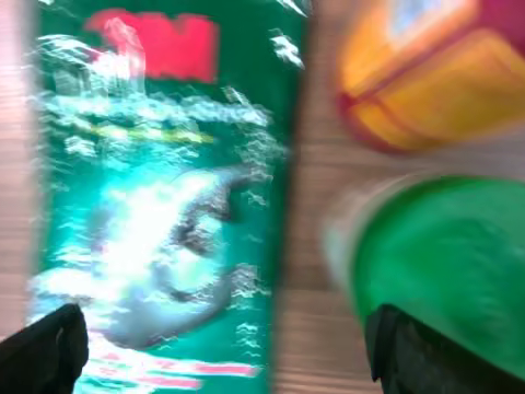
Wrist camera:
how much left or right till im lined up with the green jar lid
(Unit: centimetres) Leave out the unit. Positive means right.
+6.5
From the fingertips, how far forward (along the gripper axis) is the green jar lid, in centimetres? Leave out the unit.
0.8
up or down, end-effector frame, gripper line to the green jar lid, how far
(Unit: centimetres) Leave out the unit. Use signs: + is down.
-1.6
